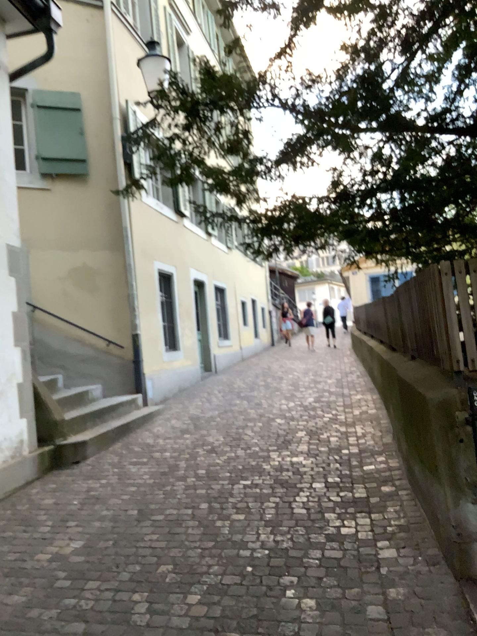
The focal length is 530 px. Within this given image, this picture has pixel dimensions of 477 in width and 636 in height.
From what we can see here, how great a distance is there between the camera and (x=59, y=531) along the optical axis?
11.7 ft

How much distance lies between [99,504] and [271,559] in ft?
5.15

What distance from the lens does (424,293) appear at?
9.82 feet

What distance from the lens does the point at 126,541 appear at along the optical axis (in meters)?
3.35

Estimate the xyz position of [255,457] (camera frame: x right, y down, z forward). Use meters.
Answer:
(0.17, 1.35, 4.91)

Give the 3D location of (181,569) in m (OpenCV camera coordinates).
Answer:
(-0.31, 1.43, 2.95)

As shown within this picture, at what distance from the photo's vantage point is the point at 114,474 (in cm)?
462

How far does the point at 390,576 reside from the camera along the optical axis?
2.69 meters

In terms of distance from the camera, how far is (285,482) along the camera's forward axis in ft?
13.8

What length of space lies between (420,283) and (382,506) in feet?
5.10

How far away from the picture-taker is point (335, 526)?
333 cm

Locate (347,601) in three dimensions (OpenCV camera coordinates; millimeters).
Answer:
(527, 1384, 2539)

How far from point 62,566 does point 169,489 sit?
47.7 inches

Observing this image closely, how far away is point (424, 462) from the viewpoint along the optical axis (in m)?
2.88

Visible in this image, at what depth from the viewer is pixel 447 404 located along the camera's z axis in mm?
2680
